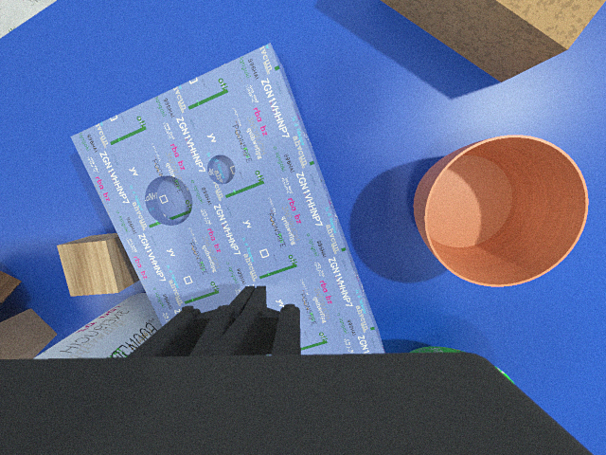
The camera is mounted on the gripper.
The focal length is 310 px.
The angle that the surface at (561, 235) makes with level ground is 87°.
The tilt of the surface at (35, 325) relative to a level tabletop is 90°.
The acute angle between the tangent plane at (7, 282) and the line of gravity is 0°.
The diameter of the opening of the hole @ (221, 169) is 0.7 in.
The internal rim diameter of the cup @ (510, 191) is 3.0 in.
